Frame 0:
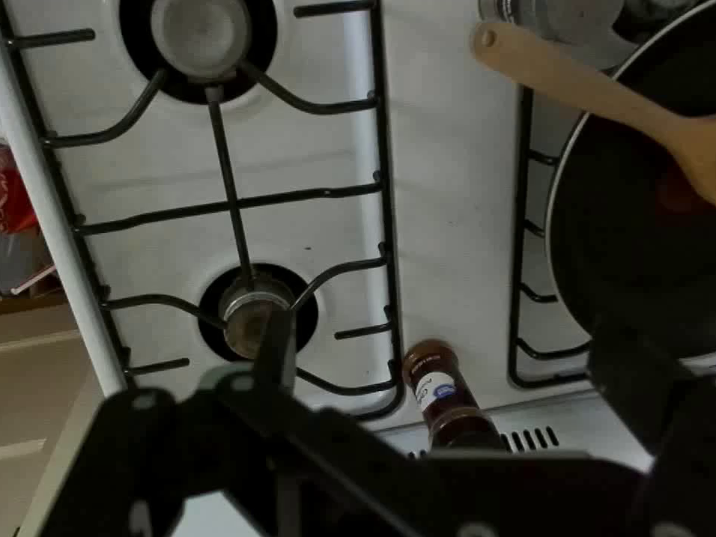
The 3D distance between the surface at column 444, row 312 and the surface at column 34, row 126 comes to 333 millimeters.
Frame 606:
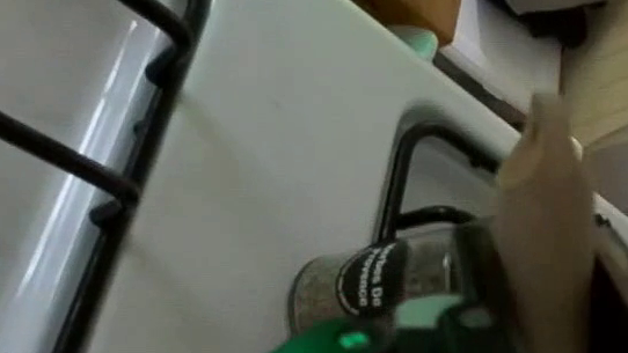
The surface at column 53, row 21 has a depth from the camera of 296 millimeters.
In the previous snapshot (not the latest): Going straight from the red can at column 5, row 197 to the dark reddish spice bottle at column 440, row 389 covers 480 millimeters.
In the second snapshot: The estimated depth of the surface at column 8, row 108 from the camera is 279 millimeters.
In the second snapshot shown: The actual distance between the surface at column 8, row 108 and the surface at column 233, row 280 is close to 91 millimeters.
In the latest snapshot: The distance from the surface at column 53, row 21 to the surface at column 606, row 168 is 518 millimeters.
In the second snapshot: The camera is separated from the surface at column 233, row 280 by 290 millimeters.
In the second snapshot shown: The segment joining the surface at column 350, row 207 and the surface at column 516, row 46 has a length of 1532 millimeters.
